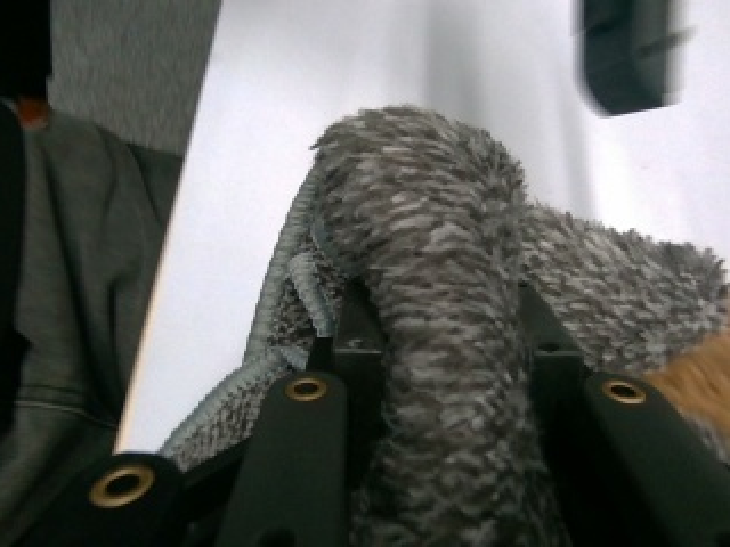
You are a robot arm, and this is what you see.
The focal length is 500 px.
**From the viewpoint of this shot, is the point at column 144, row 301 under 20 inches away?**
Yes

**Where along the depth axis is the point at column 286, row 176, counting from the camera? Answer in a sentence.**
The point at column 286, row 176 has a depth from the camera of 8.7 inches.

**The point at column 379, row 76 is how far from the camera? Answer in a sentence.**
The point at column 379, row 76 appears at a camera distance of 10.2 inches.

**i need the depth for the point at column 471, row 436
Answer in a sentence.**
The z-distance from the camera to the point at column 471, row 436 is 2.6 inches.

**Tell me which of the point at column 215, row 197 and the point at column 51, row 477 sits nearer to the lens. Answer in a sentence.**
Of the point at column 215, row 197 and the point at column 51, row 477, the one in front from the camera's view is the point at column 215, row 197.

